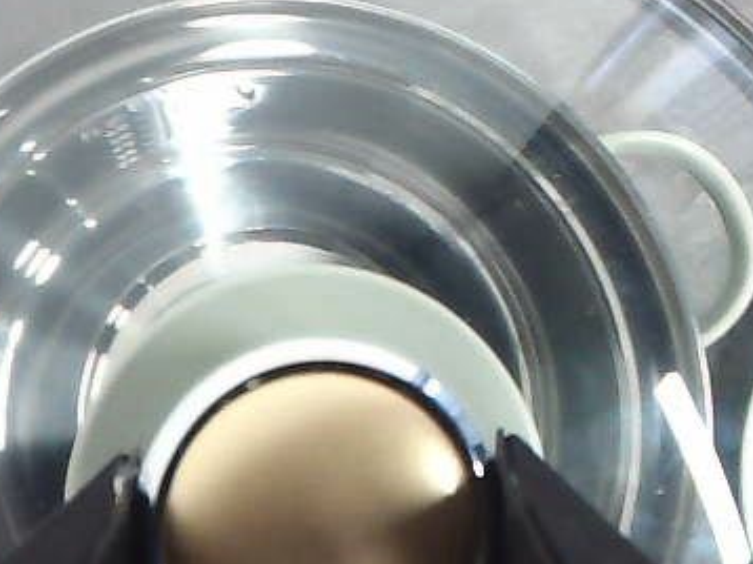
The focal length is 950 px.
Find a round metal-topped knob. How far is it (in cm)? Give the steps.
Pixel: (320, 508)
Endpoints: (158, 538), (484, 538)
Apparent size = 484 - 158 = 326 px
True size ≈ 3.9 cm
Depth = focal length × true size / apparent size = 950 × 3.9 / 326 = 11.4 cm
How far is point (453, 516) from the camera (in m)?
0.115
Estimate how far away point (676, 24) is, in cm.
19.4
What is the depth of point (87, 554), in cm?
9.6
